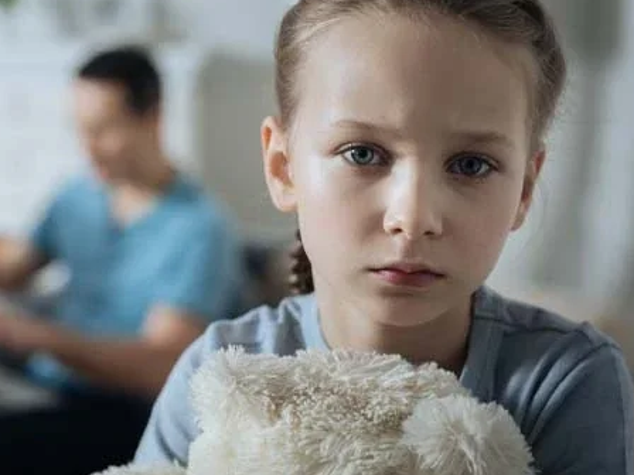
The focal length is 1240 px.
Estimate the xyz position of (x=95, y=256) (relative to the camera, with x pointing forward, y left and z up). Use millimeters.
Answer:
(2279, 409, -35)

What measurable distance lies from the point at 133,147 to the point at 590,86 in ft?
4.08

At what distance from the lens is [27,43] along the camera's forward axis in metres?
3.15

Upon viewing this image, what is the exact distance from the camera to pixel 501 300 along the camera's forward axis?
2.60ft

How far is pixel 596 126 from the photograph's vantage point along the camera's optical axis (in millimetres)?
2915

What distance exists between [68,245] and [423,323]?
1.70 meters

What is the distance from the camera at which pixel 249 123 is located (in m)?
3.32

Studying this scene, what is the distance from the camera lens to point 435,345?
30.0 inches

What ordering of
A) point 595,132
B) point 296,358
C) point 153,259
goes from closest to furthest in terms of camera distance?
1. point 296,358
2. point 153,259
3. point 595,132

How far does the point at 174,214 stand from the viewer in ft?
6.89

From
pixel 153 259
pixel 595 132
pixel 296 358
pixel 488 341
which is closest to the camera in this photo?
pixel 296 358

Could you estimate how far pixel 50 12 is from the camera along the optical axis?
127 inches

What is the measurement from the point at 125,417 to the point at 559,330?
1.34m

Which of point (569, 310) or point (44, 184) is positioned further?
point (44, 184)

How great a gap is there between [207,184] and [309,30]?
2.66 m

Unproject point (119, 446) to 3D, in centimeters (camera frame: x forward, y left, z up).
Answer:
(198, 32, -33)

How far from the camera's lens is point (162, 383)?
1.99 metres

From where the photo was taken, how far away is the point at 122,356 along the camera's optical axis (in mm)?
1973

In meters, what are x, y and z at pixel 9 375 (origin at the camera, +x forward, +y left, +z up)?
(2.15, 0.54, -0.24)

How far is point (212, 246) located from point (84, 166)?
120cm

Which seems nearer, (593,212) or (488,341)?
(488,341)

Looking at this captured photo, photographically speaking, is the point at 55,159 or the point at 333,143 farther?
the point at 55,159

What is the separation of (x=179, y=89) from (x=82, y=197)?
878mm
